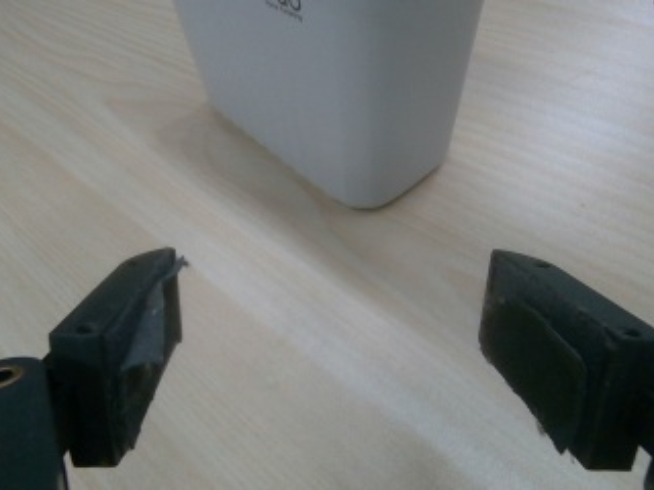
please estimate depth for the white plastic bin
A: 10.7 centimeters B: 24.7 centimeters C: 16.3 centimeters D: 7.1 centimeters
C: 16.3 centimeters
